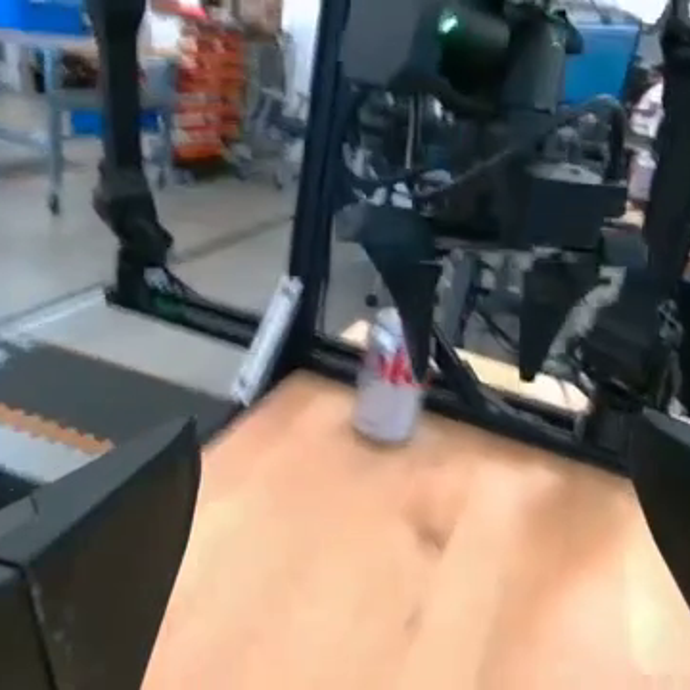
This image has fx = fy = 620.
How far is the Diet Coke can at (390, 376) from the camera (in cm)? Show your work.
True size ≈ 5.7 cm
Edges: (358, 373), (415, 379)
Apparent size = √((415 − 358)² + (379 − 373)²) = 57 px
Distance from the camera = focal length × true size / apparent size = 620 × 5.7 / 57 = 62.0 cm
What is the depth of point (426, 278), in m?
0.33
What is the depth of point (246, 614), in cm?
41.0
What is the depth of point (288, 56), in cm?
525.7
